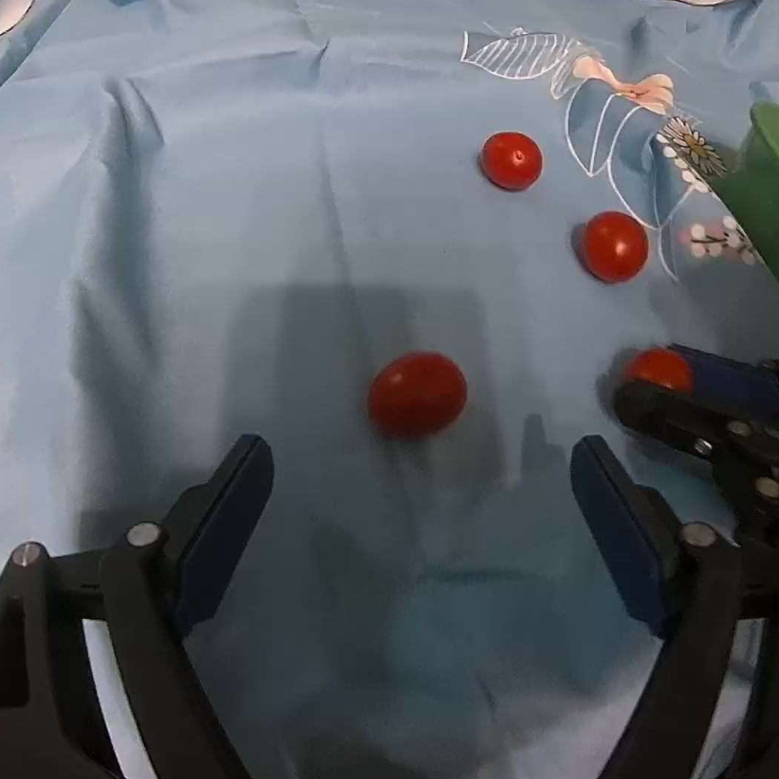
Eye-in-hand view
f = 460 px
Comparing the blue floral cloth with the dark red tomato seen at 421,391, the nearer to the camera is the dark red tomato.
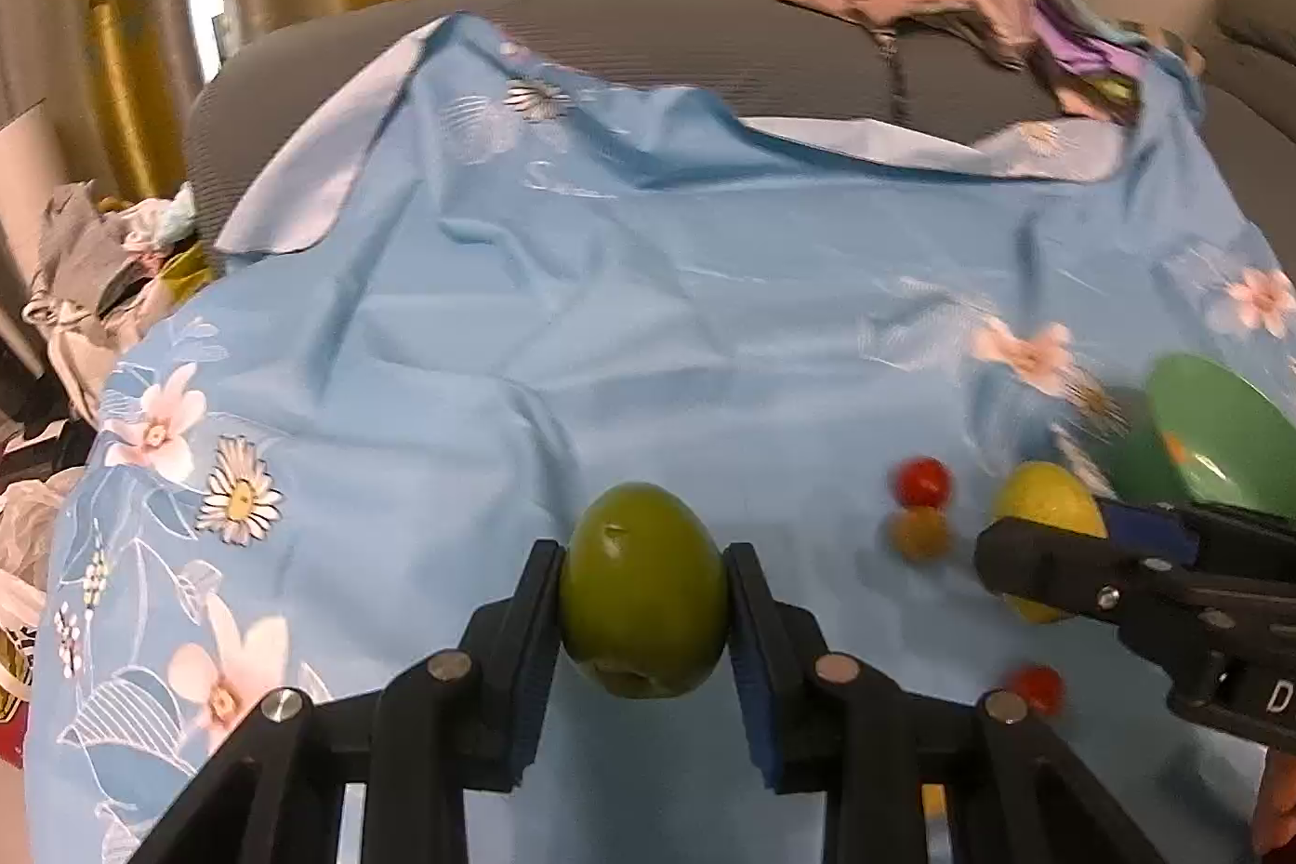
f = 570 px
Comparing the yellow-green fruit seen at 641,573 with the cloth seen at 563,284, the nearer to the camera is the yellow-green fruit.
